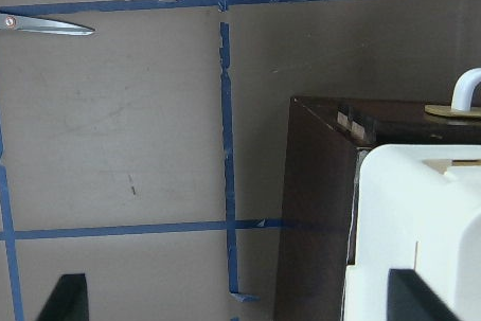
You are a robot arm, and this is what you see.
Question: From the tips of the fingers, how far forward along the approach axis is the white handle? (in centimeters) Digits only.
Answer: 18.8

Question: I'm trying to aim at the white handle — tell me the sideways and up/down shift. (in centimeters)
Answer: right 17.3, then up 5.4

